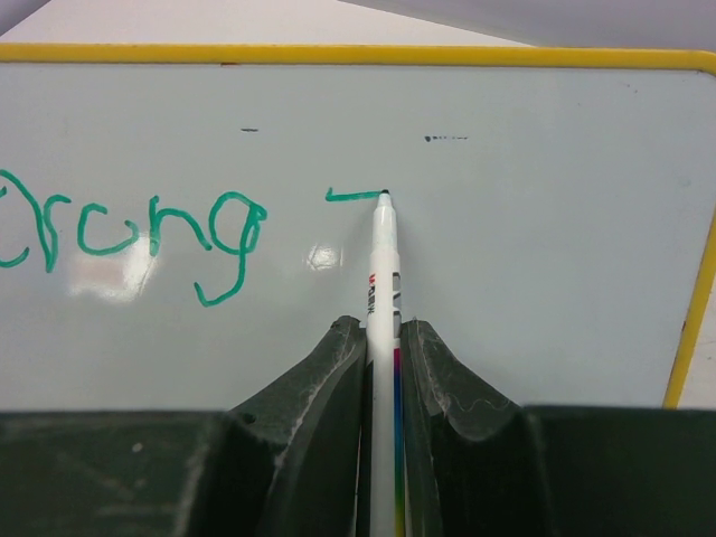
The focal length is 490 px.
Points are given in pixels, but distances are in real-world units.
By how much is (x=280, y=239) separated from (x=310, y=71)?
0.062 m

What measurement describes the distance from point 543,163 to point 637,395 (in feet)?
0.356

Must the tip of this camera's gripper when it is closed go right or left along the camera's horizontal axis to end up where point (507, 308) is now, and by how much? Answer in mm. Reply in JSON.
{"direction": "right", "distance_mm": 51}

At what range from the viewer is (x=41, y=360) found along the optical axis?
0.727ft

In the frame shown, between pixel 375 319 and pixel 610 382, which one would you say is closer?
pixel 375 319

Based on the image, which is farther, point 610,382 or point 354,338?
point 610,382

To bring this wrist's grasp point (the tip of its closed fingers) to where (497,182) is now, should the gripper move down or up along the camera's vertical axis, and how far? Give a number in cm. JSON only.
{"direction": "up", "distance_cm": 4.8}

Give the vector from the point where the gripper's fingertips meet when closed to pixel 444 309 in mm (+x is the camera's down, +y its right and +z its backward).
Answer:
(-2, 27, -42)

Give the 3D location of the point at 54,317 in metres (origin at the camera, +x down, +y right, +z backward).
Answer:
(0.020, -0.128, -0.213)

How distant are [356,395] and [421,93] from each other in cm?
10.6

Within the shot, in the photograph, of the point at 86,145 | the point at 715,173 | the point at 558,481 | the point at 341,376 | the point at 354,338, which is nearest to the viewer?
the point at 558,481

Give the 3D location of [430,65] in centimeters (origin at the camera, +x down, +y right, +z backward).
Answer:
(-6.7, 2.4, -15.8)

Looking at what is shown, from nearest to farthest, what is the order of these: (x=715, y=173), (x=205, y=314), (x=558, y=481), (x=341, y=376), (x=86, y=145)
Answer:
(x=558, y=481) < (x=341, y=376) < (x=715, y=173) < (x=86, y=145) < (x=205, y=314)

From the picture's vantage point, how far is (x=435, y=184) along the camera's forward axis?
0.173 meters

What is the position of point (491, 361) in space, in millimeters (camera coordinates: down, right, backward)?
(38, 55, -197)

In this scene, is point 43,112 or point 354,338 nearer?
point 354,338

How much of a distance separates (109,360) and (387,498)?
0.525 ft

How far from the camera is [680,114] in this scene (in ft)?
0.505

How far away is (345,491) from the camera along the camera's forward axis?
0.267 feet

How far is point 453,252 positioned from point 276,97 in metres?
0.084

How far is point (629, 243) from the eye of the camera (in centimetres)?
17.2

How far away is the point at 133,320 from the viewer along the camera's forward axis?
0.209m

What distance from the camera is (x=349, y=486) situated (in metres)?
0.089

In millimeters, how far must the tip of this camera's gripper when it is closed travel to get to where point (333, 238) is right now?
49

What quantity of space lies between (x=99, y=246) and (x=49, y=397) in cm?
8.4

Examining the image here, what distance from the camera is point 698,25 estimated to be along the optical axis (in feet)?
1.577

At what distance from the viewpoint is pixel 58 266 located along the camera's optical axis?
203 mm
